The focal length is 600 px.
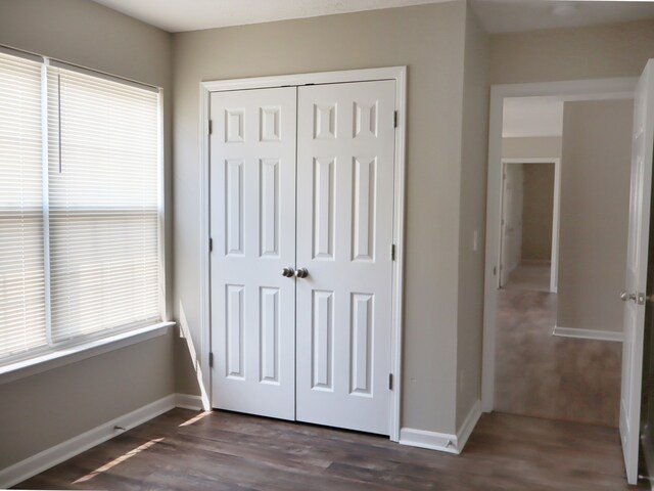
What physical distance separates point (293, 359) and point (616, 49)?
8.70ft

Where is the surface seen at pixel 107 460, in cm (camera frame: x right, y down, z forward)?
(-114, 112, 311)

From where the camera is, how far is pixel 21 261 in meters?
2.87

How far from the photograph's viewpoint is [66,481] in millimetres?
2875

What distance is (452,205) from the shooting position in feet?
10.5

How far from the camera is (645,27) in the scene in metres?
3.45

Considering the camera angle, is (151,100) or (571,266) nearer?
(151,100)

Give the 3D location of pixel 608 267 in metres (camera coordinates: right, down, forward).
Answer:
(2.77, 0.22, 5.88)

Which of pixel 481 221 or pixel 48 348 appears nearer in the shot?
pixel 48 348

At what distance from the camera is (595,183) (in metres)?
5.93

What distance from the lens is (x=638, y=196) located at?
9.87 ft

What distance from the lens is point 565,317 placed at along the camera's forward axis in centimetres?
611

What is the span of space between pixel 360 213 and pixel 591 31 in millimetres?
1770

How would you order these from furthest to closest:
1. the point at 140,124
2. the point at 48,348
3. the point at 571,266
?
1. the point at 571,266
2. the point at 140,124
3. the point at 48,348

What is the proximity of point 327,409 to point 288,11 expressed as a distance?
2.31 m

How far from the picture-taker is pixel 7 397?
2785 mm

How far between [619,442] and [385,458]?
139 cm

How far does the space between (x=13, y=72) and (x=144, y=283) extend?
142cm

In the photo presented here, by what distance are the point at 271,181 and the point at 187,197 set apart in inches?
24.3

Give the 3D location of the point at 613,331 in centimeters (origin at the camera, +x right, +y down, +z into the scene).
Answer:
(284, 86, 593)

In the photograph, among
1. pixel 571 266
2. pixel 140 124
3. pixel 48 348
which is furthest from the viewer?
pixel 571 266

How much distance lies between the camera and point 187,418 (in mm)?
3725

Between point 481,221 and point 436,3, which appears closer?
point 436,3
